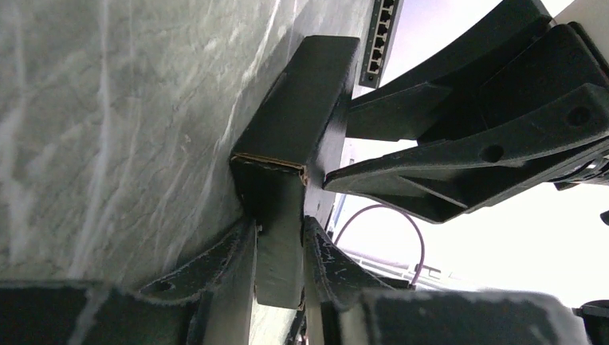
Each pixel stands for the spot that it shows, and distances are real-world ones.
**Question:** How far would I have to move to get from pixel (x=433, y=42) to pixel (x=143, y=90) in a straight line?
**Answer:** 55.3 centimeters

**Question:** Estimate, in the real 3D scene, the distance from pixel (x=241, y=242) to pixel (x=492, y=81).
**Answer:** 16.3 centimeters

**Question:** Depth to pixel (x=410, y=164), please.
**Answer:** 17.0 centimeters

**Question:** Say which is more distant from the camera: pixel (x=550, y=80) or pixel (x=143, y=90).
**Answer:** pixel (x=550, y=80)

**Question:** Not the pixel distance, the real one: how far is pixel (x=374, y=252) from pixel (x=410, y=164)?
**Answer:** 71.2 centimeters

